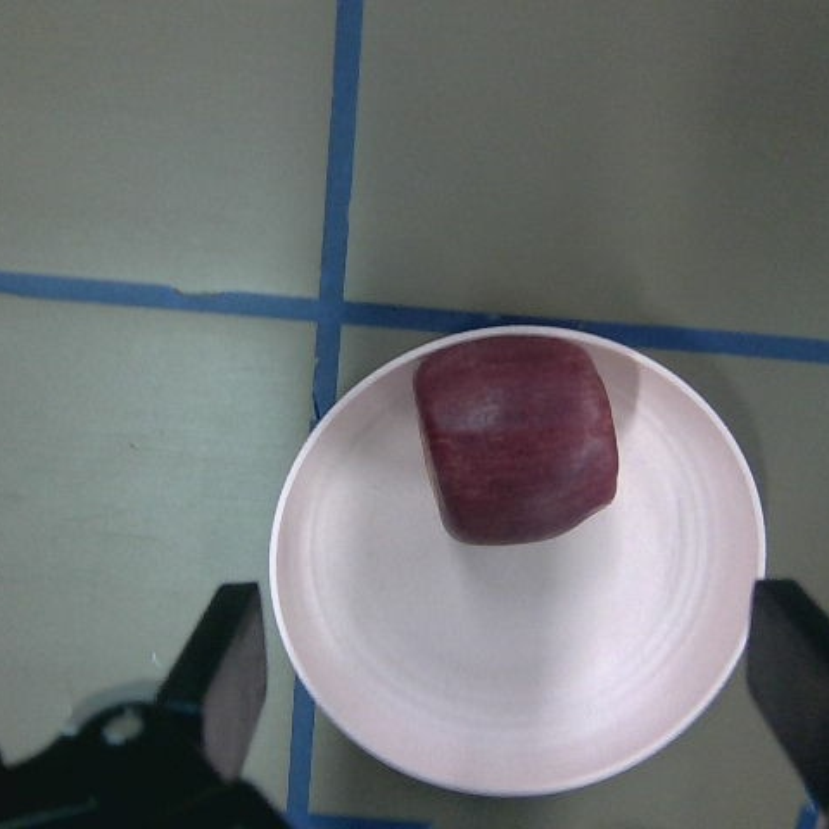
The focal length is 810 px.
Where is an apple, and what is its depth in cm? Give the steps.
Location: (518, 441)
Edge pixels: (502, 335), (536, 542)
Size in pixels = √((536 − 502)² + (542 − 335)²) = 210 px
Physical size ≈ 7.1 cm
Depth = focal length × physical size / size in pixels = 810 × 7.1 / 210 = 27.4 cm
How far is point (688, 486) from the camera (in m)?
0.33
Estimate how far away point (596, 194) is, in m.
0.32
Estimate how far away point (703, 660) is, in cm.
33.9
